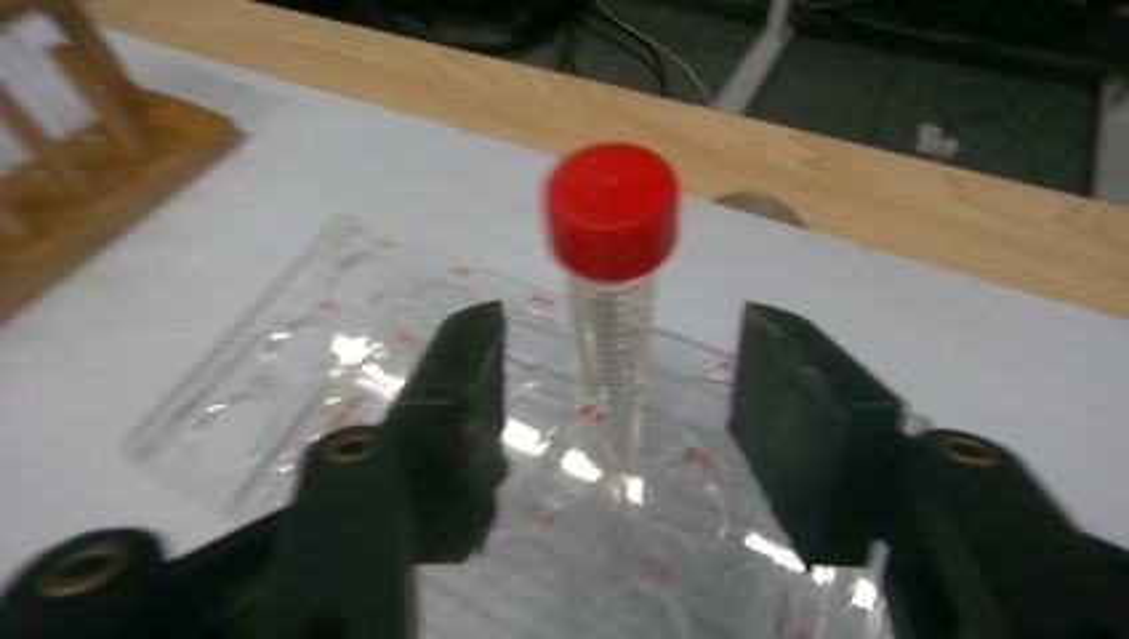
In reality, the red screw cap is 1.8cm wide.
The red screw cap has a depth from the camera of 8.5cm.
